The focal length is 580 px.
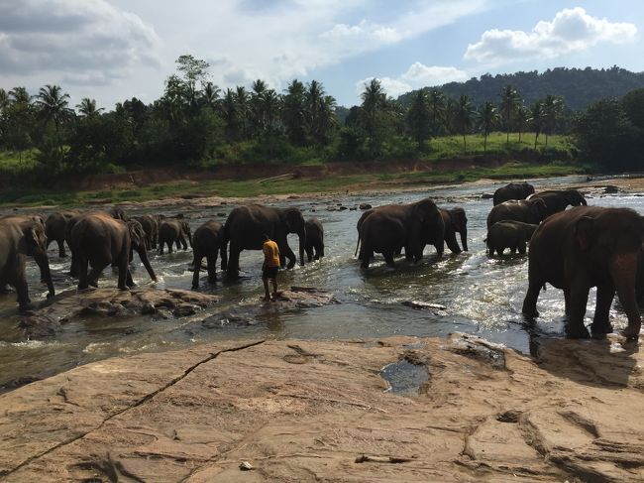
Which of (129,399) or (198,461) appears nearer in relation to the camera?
(198,461)

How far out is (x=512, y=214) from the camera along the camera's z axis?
62.1 feet

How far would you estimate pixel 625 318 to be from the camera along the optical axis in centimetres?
925

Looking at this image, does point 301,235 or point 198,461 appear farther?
point 301,235

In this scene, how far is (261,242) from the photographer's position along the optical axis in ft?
49.7

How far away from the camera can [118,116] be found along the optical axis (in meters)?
71.1

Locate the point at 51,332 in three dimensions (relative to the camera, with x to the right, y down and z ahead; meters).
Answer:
(-4.59, 1.54, 9.74)

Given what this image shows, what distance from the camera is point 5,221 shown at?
11359 millimetres

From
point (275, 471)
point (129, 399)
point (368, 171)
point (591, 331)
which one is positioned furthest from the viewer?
point (368, 171)

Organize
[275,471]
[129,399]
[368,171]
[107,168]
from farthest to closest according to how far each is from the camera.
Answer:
[368,171] → [107,168] → [129,399] → [275,471]

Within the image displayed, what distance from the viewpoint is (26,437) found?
477 cm

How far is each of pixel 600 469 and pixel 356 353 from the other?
3755 mm

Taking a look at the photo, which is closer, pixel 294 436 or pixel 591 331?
pixel 294 436

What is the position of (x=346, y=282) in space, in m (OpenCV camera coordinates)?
(0.60, 1.00, 14.12)

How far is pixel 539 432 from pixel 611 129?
84.4 meters

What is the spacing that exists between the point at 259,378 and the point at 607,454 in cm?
346

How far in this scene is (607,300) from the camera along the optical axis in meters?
7.95

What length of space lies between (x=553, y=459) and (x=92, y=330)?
26.5ft

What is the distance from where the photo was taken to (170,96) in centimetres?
7662

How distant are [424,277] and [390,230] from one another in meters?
1.82

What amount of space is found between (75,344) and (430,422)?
6365 millimetres

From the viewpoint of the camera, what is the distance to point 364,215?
1664cm

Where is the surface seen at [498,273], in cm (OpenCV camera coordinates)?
(433, 78, 1409)
